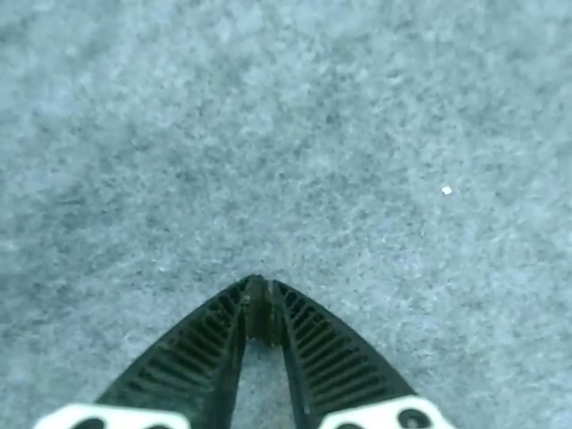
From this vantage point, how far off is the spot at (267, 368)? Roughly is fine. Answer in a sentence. From the lens, the spot at (267, 368) is about 12 cm away.
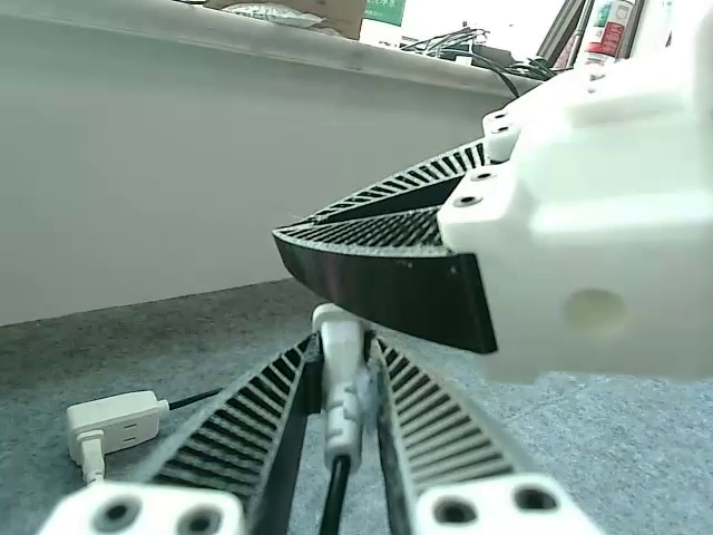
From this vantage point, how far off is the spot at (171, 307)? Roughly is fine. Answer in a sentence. From the lens, the spot at (171, 307) is about 50 cm away.
